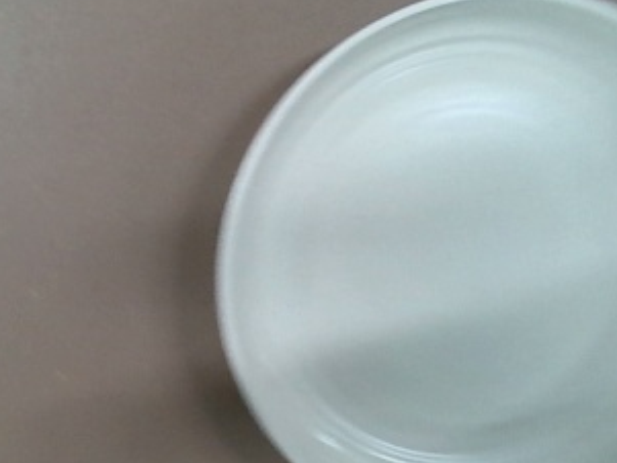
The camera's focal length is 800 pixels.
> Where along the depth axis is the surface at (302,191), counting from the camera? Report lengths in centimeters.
29.6 centimeters.
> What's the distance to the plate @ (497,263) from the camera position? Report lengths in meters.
0.317 meters.
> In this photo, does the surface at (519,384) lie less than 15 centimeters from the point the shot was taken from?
Nope.
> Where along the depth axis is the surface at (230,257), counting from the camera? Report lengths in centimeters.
27.4 centimeters.
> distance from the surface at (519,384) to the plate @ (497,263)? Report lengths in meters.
0.050 meters.
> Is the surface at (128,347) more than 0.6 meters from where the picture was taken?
Nope.
